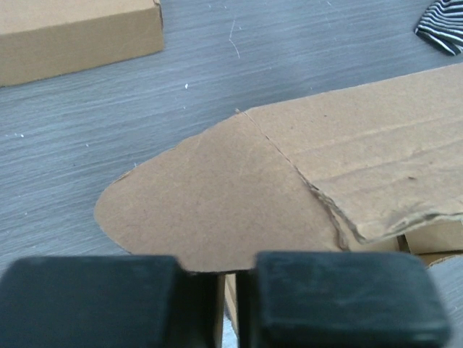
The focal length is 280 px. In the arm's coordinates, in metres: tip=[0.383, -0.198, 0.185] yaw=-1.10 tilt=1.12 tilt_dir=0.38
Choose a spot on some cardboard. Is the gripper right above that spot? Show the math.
Cardboard: pixel (51, 38)
Where the gripper would land: (200, 225)
Gap right in the image: about -0.155 m
Gap up in the image: about 0.174 m
Image right, in the arm's axes = (cos(yaw), sin(yaw)) = (cos(-1.10), sin(-1.10)) = (0.454, -0.891)
Image up, in the arm's axes = (-sin(yaw), cos(yaw)) = (0.891, 0.454)
Move = gap right * image right + gap up * image up = -0.155 * (0.454, -0.891) + 0.174 * (0.891, 0.454) = (0.085, 0.217) m
Target = tip + move = (0.383, -0.198) + (0.085, 0.217) = (0.468, 0.019) m
Length of the move = sqrt(0.085^2 + 0.217^2) = 0.233 m
Lined up (within 0.02 m)? 0.233 >= 0.02, so no
